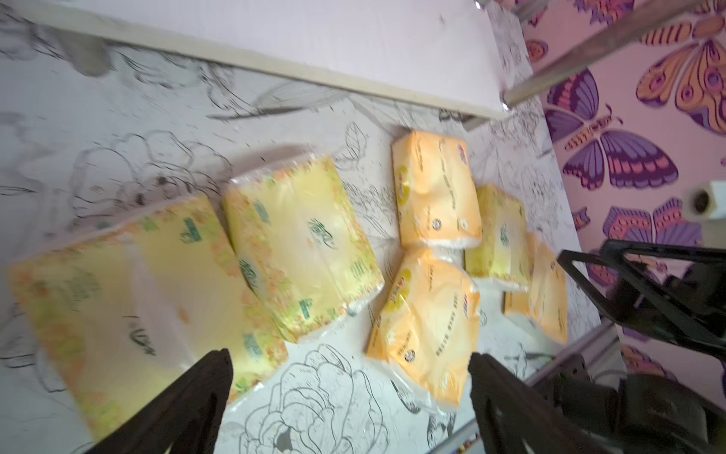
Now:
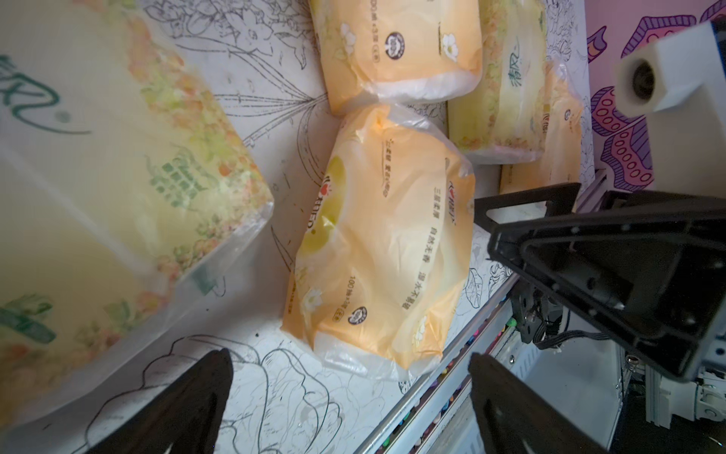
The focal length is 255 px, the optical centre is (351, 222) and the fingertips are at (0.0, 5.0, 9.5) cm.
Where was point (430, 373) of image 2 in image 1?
[450, 442]
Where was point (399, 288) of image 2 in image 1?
[434, 341]
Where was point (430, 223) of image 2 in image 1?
[451, 309]
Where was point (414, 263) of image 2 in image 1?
[442, 328]
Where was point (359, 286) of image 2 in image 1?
[412, 337]
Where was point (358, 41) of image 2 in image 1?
[421, 222]
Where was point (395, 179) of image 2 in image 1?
[434, 284]
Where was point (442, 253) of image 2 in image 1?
[458, 331]
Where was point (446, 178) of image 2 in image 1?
[461, 289]
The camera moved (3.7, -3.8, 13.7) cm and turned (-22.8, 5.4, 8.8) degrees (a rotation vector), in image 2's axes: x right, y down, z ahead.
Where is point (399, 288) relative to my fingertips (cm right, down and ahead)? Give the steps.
In image 1: (434, 341)
Lens distortion: small, but non-square pixels can throw off triangulation
Estimated depth ≈ 12.6 cm
Right of the camera ≈ 2.4 cm
Down from the camera ≈ 3.0 cm
From the fingertips = (right, down, depth) - fingertips = (2.4, 3.0, 12.6) - (0.0, 5.0, 9.5) = (2.4, -2.0, 3.1) cm
Would closing now pinch that exact spot? no
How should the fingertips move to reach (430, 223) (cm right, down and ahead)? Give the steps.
In image 1: (451, 309)
Lens distortion: small, but non-square pixels can throw off triangulation
Estimated depth ≈ 13.1 cm
Right of the camera = (x - centre x) * depth / focal length = (430 - 351) * 13.1 / 255 = 4.1 cm
Down from the camera = (y - centre y) * depth / focal length = (223 - 222) * 13.1 / 255 = 0.1 cm
From the fingertips = (right, down, depth) - fingertips = (4.1, 0.1, 13.1) - (0.0, 5.0, 9.5) = (4.1, -4.9, 3.6) cm
Would closing now pinch that exact spot? no
